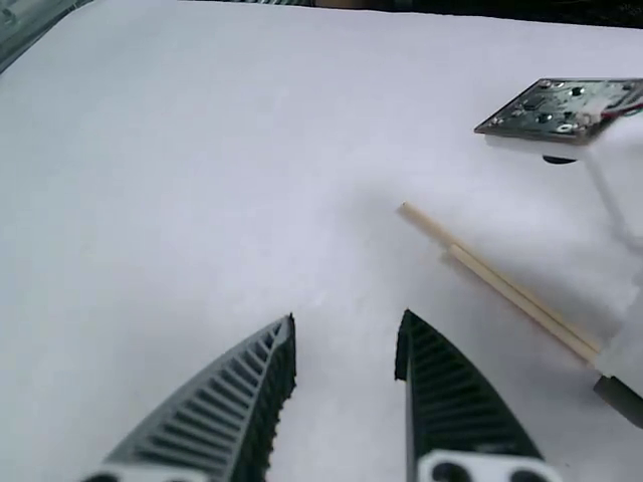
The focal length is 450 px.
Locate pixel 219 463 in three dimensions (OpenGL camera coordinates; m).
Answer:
(-0.018, -0.039, -0.079)

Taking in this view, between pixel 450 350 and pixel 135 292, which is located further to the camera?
pixel 135 292

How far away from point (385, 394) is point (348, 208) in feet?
0.385

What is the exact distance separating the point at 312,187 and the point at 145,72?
0.723 feet

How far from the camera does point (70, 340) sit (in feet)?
0.809

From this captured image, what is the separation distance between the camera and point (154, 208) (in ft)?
0.990

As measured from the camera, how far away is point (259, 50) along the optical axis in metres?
0.412

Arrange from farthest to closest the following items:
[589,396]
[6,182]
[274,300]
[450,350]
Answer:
[6,182], [274,300], [589,396], [450,350]

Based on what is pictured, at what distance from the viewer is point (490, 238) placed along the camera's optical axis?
258 mm

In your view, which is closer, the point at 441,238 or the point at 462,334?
the point at 462,334

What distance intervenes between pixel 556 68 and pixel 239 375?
1.164ft

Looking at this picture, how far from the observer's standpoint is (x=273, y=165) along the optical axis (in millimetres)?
315

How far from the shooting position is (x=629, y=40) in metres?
0.361

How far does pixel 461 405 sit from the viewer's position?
92 millimetres

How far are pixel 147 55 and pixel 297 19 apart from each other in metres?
0.147

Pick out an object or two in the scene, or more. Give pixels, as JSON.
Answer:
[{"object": "small circuit board", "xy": [564, 105]}]

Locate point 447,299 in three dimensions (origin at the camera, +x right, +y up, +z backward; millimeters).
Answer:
(66, -31, -237)

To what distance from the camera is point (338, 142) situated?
323 mm
